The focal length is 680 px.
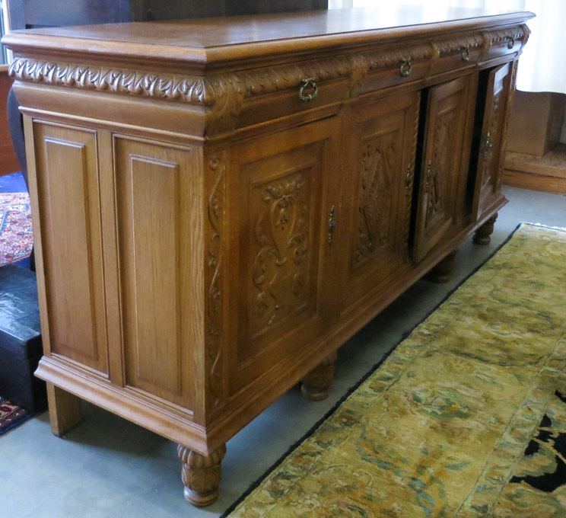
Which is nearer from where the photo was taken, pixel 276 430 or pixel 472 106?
pixel 276 430

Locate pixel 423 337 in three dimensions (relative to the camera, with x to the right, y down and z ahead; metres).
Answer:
(0.45, 0.25, 2.16)

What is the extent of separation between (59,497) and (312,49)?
107 centimetres

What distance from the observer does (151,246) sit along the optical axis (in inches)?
51.6

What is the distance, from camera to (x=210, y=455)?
1.38 metres

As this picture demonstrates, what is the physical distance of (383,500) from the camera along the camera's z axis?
1438 millimetres

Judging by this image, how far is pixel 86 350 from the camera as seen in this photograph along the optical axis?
1510mm

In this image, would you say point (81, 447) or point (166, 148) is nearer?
point (166, 148)

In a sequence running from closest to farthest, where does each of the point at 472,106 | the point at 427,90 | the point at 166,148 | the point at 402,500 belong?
the point at 166,148 < the point at 402,500 < the point at 427,90 < the point at 472,106

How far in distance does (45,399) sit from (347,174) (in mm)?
956

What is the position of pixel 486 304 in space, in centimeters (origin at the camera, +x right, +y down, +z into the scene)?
(72, 16, 241)

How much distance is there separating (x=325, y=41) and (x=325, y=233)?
454 millimetres

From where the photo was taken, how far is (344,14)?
7.41 feet

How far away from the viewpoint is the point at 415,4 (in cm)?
322

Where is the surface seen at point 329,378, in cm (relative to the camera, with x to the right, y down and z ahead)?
(12, 32, 181)

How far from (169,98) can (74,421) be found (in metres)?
0.91

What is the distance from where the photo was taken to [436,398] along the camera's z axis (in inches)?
71.8

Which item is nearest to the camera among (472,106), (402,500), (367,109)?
(402,500)

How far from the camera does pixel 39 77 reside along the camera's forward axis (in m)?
1.32

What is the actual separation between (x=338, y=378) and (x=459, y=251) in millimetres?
1232

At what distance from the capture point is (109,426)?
168cm

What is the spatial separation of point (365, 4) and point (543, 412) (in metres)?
2.66

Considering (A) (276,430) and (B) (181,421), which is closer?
(B) (181,421)
